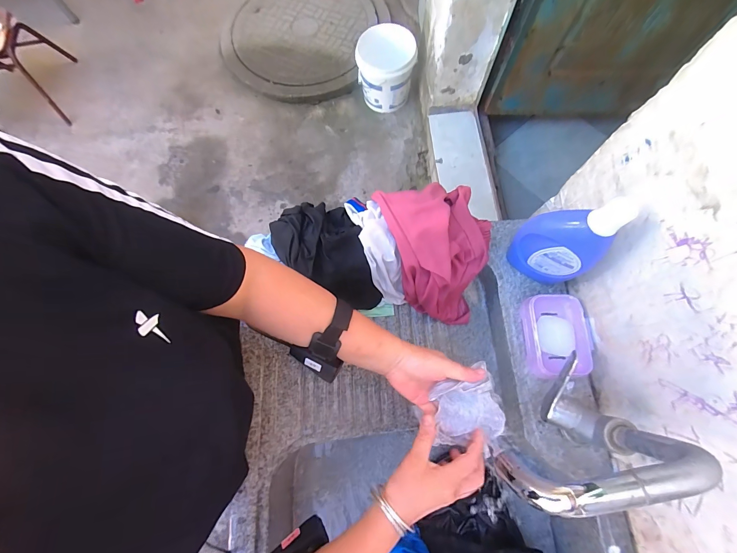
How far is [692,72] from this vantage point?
0.326 meters

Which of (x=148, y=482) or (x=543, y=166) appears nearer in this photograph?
(x=148, y=482)

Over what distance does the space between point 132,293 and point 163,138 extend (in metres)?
1.921

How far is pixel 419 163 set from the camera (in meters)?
1.560

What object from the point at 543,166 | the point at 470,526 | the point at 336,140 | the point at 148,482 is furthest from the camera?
the point at 336,140

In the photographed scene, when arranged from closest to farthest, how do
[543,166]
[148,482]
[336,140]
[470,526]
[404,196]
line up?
1. [148,482]
2. [404,196]
3. [470,526]
4. [543,166]
5. [336,140]

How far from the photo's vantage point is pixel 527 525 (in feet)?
1.912

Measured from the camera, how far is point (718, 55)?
0.989 ft

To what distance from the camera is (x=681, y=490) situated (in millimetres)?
249

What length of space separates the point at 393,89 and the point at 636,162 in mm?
1302

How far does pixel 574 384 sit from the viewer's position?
49.9 centimetres

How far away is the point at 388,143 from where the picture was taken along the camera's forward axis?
159.1cm

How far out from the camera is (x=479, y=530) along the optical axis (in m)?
0.568

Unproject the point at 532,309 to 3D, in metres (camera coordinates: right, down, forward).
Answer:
(0.255, 0.051, 0.506)

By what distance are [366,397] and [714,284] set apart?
1.485ft

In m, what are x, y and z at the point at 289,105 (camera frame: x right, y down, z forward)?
(-0.433, -0.934, 1.784)

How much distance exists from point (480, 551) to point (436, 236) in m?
0.531

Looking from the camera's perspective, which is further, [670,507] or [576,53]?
[576,53]

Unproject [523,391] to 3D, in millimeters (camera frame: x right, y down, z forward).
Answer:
(238, 176, 502)

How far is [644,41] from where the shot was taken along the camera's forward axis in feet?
3.497

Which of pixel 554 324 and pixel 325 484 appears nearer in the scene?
pixel 554 324

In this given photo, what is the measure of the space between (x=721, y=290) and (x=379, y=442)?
549 mm

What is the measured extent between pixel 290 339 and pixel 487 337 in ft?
1.213
